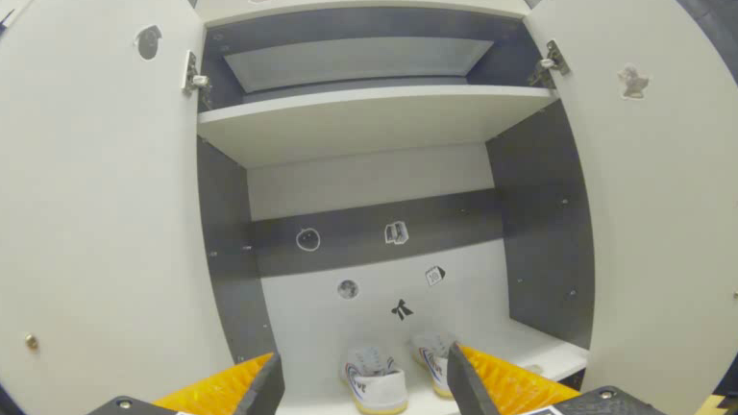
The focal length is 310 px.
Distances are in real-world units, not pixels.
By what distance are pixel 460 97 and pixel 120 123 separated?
1.145 feet

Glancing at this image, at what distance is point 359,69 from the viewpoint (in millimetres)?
534

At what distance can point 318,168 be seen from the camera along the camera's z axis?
1.835ft

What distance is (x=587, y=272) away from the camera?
0.360m

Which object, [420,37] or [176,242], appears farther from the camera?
[420,37]

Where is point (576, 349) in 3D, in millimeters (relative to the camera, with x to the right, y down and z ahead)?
(349, 270, 375)

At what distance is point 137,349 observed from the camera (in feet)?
0.459

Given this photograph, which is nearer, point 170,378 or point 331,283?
point 170,378

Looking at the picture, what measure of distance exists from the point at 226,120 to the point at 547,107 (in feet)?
1.455

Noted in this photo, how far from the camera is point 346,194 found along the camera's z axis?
0.564 m

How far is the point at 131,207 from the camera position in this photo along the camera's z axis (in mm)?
170

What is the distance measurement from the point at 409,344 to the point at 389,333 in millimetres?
63

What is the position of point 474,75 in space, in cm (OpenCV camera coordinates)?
(22.4, -31.6, 56.7)

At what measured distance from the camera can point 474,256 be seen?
59.0cm

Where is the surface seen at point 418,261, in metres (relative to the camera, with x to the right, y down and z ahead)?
(0.096, 0.119, 0.577)

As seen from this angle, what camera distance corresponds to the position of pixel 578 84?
305 millimetres

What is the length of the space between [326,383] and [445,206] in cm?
43.2

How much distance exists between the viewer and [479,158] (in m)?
0.596

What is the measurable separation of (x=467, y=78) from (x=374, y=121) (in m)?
0.352

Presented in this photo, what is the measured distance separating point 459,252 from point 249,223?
40.7cm

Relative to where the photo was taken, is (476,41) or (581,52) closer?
(581,52)

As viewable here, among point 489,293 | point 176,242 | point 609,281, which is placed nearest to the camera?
point 176,242

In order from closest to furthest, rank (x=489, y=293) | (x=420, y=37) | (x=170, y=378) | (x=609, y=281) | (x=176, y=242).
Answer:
(x=170, y=378) < (x=176, y=242) < (x=609, y=281) < (x=420, y=37) < (x=489, y=293)
